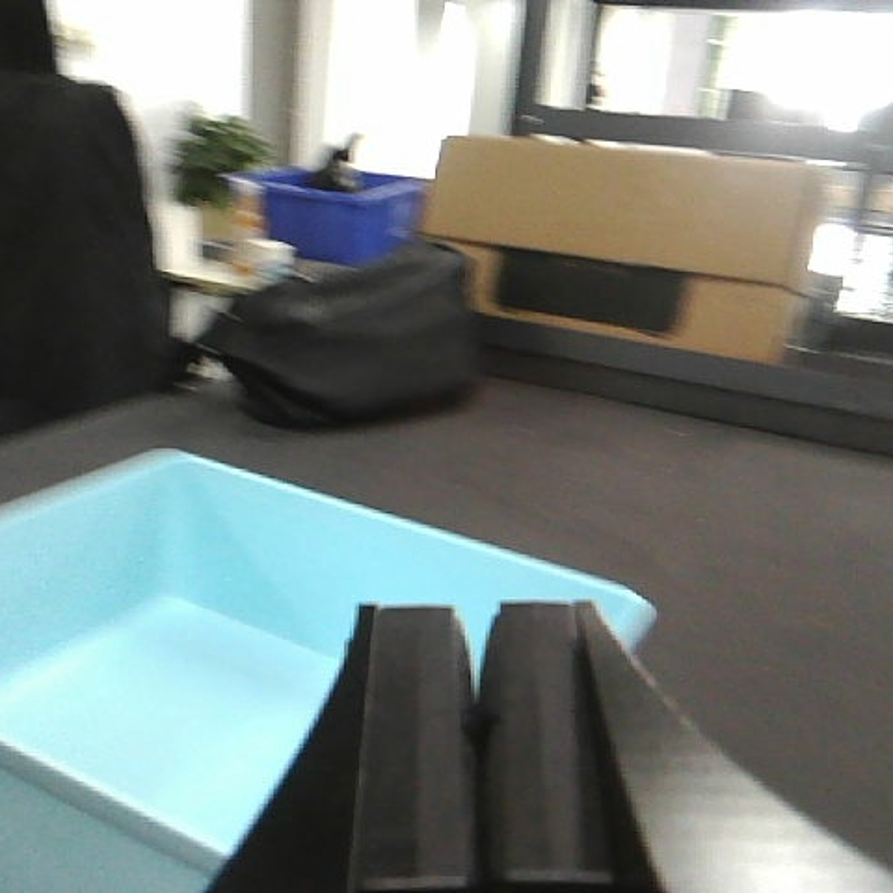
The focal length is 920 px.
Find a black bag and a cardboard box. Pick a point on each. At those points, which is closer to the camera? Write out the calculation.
Black bag: pixel (369, 343), depth ~ 87.7 cm
Cardboard box: pixel (728, 222), depth ~ 125.8 cm
Depths: 87.7 < 125.8
Closer: black bag
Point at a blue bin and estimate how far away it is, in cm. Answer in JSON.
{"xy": [108, 652], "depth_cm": 51.0}
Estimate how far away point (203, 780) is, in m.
0.42
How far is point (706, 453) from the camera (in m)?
0.96
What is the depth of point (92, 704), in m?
0.47
